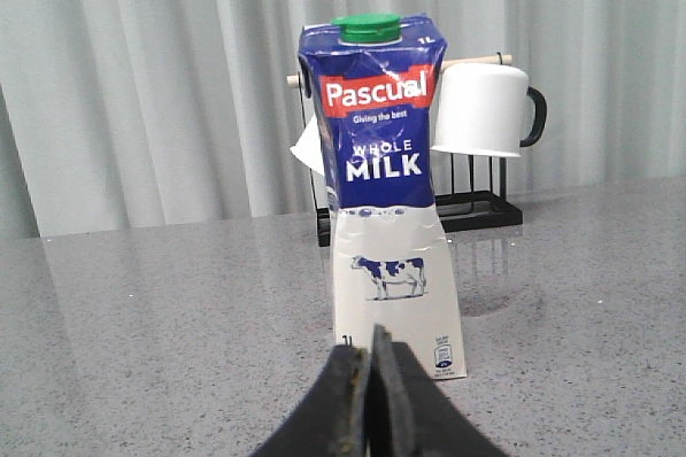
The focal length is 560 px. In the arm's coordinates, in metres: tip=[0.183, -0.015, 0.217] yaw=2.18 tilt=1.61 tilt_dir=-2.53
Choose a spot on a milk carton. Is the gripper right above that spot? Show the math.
Milk carton: pixel (388, 195)
Spot straight below the gripper: below the picture
Gap right in the picture ~ 0.012 m
Gap up in the picture ~ 0.173 m
Picture right, in the arm's axes = (cos(yaw), sin(yaw)) = (cos(2.18), sin(2.18)) = (-0.572, 0.820)
Picture up, in the arm's axes = (-sin(yaw), cos(yaw)) = (-0.820, -0.572)
Move = gap right * picture right + gap up * picture up = 0.012 * (-0.572, 0.820) + 0.173 * (-0.820, -0.572) = (-0.149, -0.089) m
Target = tip + move = (0.183, -0.015) + (-0.149, -0.089) = (0.034, -0.104) m
Length of the move = sqrt((-0.149)**2 + (-0.089)**2) = 0.174 m
Lined up (within 0.02 m)? 0.174 >= 0.02, so no
